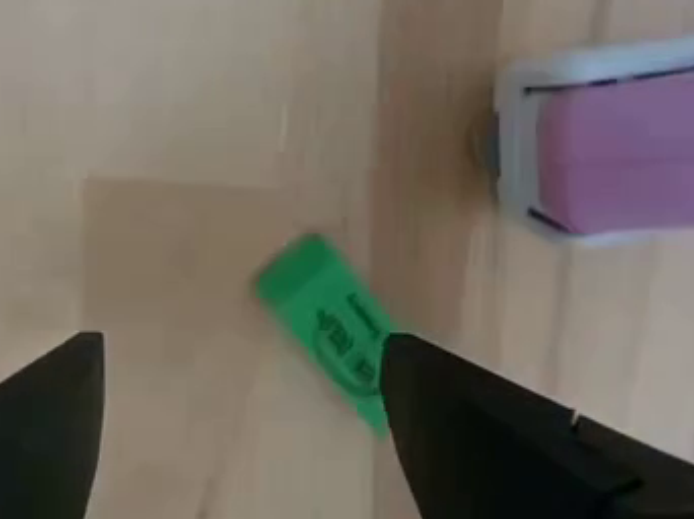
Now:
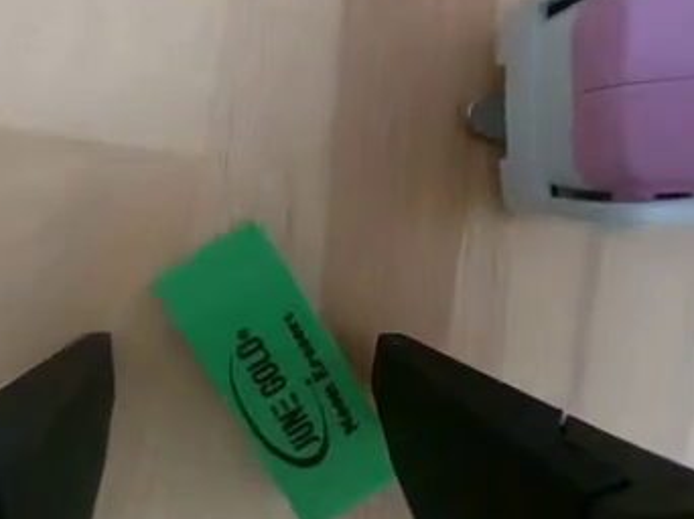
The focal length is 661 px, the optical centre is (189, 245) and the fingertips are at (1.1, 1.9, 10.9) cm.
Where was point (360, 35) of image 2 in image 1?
[393, 87]
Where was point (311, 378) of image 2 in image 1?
[371, 339]
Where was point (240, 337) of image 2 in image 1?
[319, 315]
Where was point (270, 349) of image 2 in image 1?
[341, 322]
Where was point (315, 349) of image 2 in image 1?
[372, 319]
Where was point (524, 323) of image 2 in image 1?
[517, 297]
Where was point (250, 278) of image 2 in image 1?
[319, 273]
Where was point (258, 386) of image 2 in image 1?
[335, 347]
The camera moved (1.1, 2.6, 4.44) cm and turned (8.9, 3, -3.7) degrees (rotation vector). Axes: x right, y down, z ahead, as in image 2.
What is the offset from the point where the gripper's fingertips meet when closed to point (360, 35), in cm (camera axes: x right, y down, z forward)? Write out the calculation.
Match in image 1: (393, 87)
Lens distortion: small
Without the rotation = (393, 87) rotated by (-8.9, -3, 3.7) degrees = (358, 206)
Disparity in y = 206 - 35 = 171 px
Pixels from centre = 206 - 245 = -39 px
Depth = (focal length * move down - pixels from centre * move ahead) / disparity = (661 * 2.6 - (-39) * 4.44) / 171 = (1718.6 - (-173.16)) / 171 = 1891.76 / 171 = 11.1 cm
Right of the camera = (x - centre x) * depth / focal length = (360 - 189) * 11.1 / 661 = 2.9 cm
Down from the camera = (y - centre y) * depth / focal length = (35 - 245) * 11.1 / 661 = -3.5 cm
From the fingertips = (right, down, depth) - fingertips = (2.9, -3.5, 11.1) - (1.1, 1.9, 10.9) = (1.8, -5.4, 0.2) cm
If I closed now, would that point be between the fingertips? no
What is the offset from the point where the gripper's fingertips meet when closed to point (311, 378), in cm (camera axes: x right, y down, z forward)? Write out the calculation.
Match in image 1: (371, 339)
Lens distortion: small
Without the rotation = (371, 339) rotated by (-8.9, -3, 3.7) degrees = (330, 456)
Disparity in y = 456 - 378 = 78 px
Pixels from centre = 456 - 245 = 211 px
Depth = (focal length * move down - pixels from centre * move ahead) / disparity = (661 * 2.6 - 211 * 4.44) / 78 = (1718.6 - 936.84) / 78 = 781.76 / 78 = 10.0 cm
Right of the camera = (x - centre x) * depth / focal length = (311 - 189) * 10.0 / 661 = 1.8 cm
Down from the camera = (y - centre y) * depth / focal length = (378 - 245) * 10.0 / 661 = 2.0 cm
From the fingertips = (right, down, depth) - fingertips = (1.8, 2.0, 10.0) - (1.1, 1.9, 10.9) = (0.7, 0.1, -0.9) cm
If I closed now, would that point be between the fingertips? yes
